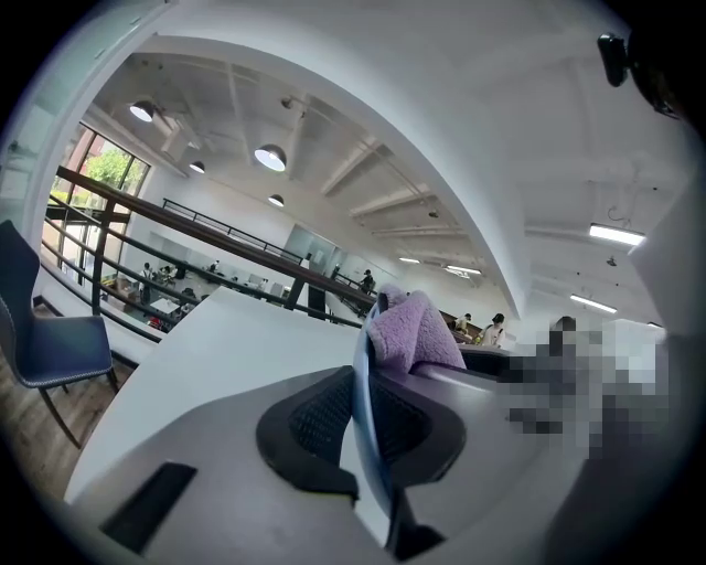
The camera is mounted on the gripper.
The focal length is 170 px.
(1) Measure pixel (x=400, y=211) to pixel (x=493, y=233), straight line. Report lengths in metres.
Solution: 3.58 m
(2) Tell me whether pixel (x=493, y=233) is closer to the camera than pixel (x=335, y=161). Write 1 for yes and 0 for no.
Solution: 1
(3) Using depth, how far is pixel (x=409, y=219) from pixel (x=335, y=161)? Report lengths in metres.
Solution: 3.00 m
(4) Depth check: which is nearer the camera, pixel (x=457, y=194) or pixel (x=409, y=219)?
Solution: Pixel (x=457, y=194)
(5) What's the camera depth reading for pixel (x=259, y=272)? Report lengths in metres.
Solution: 6.09 m
